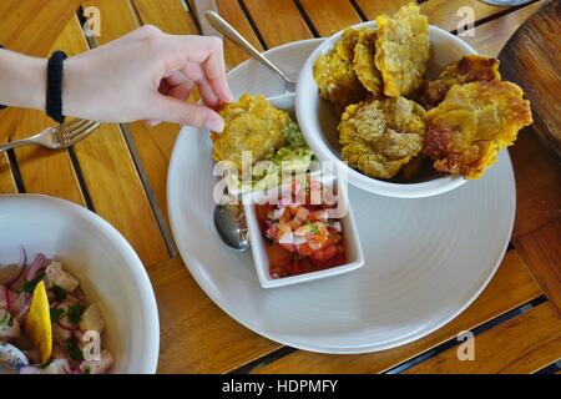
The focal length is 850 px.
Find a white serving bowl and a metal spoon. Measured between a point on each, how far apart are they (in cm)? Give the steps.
White serving bowl: at (328, 122), depth ≈ 70.2 cm
Metal spoon: at (247, 46), depth ≈ 74.9 cm
Gap across the image ≈ 9.9 cm
Depth gap = 74.9 - 70.2 = 4.7 cm
Straight-line distance = sqrt(gap across the image^2 + depth gap^2) = sqrt(9.9^2 + 4.7^2) = 11.0 cm
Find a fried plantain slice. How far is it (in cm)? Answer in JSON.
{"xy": [475, 126], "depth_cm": 64.5}
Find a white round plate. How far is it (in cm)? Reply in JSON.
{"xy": [392, 240], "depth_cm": 69.8}
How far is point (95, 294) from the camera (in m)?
0.67
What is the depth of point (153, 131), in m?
0.75
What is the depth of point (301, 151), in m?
0.69
